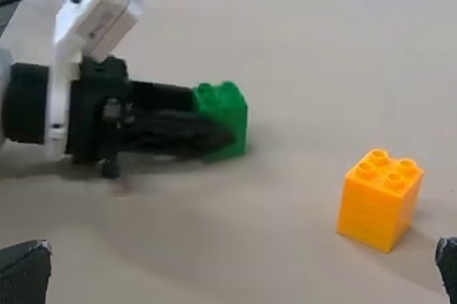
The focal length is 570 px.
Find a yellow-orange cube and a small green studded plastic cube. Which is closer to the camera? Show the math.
Yellow-orange cube: at (384, 183), depth ≈ 29.6 cm
Small green studded plastic cube: at (222, 103), depth ≈ 37.1 cm
Depths: 29.6 < 37.1
Closer to the camera: yellow-orange cube
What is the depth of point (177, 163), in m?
0.371
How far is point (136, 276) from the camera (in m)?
0.288
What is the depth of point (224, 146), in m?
0.378
